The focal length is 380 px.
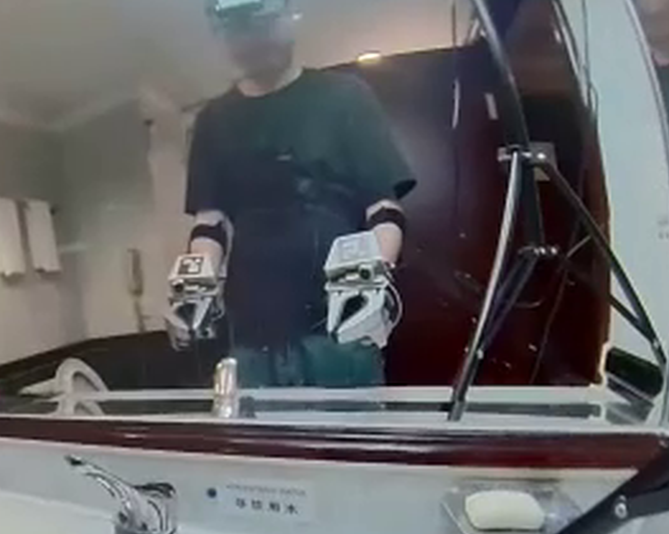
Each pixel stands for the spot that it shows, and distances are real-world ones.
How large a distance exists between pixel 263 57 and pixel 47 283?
146.0 cm

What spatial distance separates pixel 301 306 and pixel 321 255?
0.124 m

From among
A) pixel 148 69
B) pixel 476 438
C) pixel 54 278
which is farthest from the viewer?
pixel 148 69

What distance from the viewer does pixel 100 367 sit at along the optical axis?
1.695m

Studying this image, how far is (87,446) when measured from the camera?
0.337 meters

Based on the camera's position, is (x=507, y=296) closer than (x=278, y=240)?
Yes

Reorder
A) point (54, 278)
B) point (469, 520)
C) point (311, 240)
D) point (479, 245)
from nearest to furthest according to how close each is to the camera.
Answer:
point (469, 520)
point (311, 240)
point (479, 245)
point (54, 278)

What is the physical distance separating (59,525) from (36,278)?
64.22 inches

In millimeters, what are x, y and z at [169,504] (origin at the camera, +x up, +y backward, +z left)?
(-187, -247, 122)

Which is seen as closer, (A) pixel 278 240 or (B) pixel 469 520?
(B) pixel 469 520

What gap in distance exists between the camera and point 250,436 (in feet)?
1.072

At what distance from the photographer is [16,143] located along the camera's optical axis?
1.562 meters

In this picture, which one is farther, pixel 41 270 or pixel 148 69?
pixel 148 69

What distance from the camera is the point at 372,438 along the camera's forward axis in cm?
32.1

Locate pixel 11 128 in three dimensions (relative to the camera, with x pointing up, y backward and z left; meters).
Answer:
(0.841, -1.545, 1.469)

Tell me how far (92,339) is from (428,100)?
73.86 inches

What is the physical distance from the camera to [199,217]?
955mm

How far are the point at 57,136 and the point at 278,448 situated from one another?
2.281m

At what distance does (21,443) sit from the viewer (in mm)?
347

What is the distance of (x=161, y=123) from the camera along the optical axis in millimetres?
1943

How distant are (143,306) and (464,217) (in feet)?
4.817

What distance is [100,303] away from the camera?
1806 millimetres

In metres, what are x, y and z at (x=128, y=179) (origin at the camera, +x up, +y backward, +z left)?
(0.508, -1.853, 0.987)
